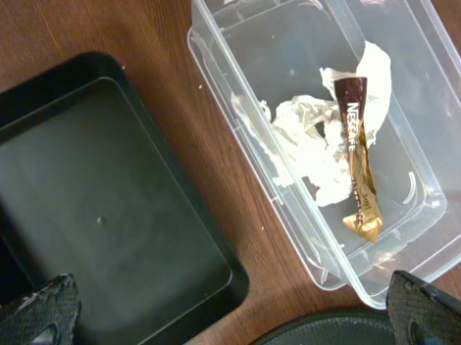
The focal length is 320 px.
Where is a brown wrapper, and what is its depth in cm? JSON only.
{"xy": [365, 221], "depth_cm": 33.8}
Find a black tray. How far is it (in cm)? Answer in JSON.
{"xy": [60, 190], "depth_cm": 30.9}
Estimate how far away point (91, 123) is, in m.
0.317
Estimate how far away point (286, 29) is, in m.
0.359
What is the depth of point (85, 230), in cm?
31.1
